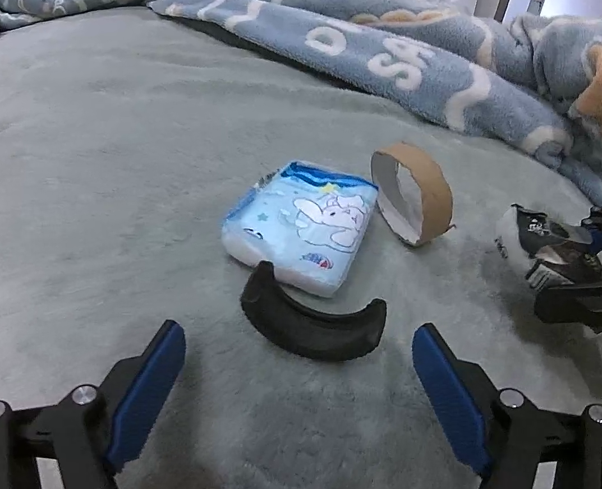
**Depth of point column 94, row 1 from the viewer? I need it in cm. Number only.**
52.6

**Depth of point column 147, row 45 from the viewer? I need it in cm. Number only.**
35.8

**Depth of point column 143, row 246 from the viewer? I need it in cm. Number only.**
15.0

